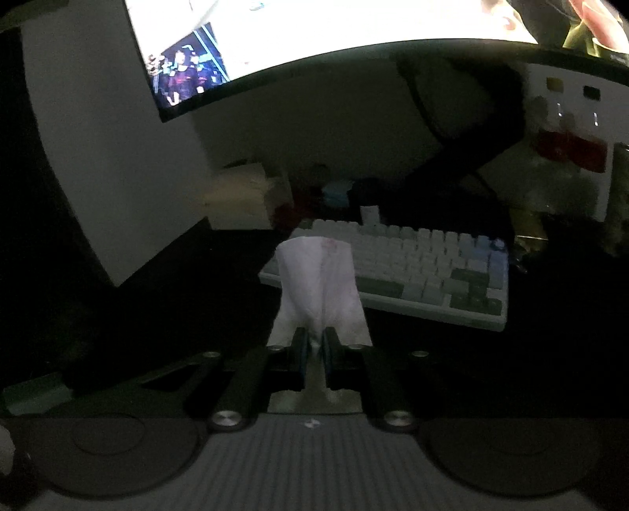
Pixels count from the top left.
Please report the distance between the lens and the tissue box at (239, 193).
52.7 centimeters.
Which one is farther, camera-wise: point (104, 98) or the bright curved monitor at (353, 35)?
Point (104, 98).
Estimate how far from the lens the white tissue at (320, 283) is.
15.8 centimeters.
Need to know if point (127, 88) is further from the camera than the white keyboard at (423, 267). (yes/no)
Yes.
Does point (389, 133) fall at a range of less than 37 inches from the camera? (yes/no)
Yes.
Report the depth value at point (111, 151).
87.2 centimeters.
